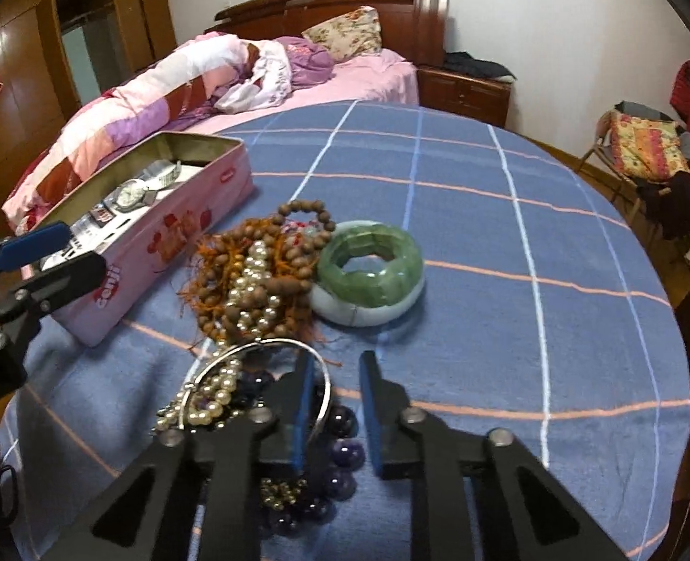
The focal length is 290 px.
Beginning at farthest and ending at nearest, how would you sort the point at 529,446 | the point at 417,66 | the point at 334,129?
1. the point at 417,66
2. the point at 334,129
3. the point at 529,446

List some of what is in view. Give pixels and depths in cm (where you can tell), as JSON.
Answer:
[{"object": "green jade bangle", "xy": [372, 265]}, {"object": "pink tin", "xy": [160, 246], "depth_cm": 17.4}, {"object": "silver bangle", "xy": [327, 389]}]

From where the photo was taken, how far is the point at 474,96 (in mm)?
1249

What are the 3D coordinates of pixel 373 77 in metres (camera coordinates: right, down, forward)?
(0.144, -0.945, 1.120)

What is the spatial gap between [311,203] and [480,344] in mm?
120

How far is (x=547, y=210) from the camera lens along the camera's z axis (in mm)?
203

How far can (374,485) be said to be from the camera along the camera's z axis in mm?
100

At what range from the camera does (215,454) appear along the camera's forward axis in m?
0.058

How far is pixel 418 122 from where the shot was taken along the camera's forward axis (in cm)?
31.1

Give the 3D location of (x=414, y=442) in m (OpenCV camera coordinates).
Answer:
(0.019, 0.043, 0.069)

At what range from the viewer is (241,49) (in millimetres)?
828

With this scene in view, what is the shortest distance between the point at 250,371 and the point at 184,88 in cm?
102.8

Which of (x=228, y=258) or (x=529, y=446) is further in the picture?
(x=228, y=258)

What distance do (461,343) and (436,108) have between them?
1701 mm

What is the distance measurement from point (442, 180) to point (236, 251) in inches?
7.07

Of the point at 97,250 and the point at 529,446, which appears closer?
the point at 529,446

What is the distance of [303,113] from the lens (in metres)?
0.339

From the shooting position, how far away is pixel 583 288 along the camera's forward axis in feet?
0.499
